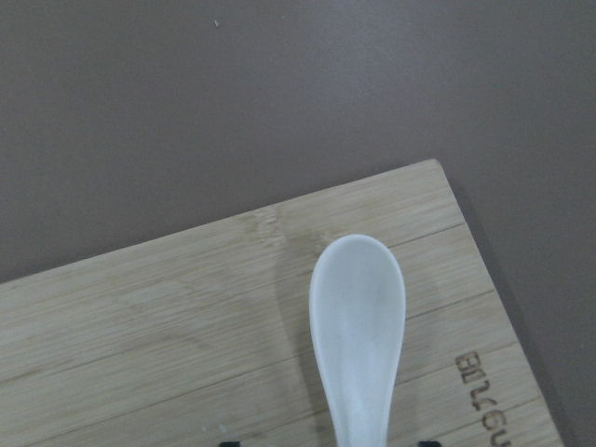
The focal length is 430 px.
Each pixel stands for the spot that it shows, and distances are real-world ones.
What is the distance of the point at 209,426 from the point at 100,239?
0.10 m

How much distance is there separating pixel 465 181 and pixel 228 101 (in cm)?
12.5

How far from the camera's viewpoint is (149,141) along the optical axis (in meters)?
0.21

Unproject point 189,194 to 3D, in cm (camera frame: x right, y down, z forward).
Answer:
(-5.2, -1.5, 20.6)

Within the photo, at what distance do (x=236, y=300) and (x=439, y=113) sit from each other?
140mm

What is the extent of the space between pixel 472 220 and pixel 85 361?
18.2cm

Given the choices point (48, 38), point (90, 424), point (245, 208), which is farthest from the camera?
point (48, 38)

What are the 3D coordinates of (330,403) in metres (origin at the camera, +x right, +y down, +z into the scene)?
(0.011, 0.063, 0.153)

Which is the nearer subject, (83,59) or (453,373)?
(453,373)

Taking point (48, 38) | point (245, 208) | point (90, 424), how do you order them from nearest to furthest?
point (90, 424), point (245, 208), point (48, 38)

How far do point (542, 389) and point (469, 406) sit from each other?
0.04m

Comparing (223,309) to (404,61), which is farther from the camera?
(404,61)

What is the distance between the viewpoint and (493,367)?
0.584 feet

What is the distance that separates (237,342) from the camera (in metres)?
0.18

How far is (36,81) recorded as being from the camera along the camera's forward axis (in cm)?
22.0

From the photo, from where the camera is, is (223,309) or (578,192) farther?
(578,192)

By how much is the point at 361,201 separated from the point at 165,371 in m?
0.11

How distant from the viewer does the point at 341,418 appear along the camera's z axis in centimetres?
15.1

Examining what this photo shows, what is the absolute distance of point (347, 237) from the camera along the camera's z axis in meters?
0.17

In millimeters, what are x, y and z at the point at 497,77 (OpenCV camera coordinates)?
(107, -80, 232)

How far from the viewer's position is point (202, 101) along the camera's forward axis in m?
0.22

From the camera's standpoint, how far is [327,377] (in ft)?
0.51

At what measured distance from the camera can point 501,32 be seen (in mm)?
241
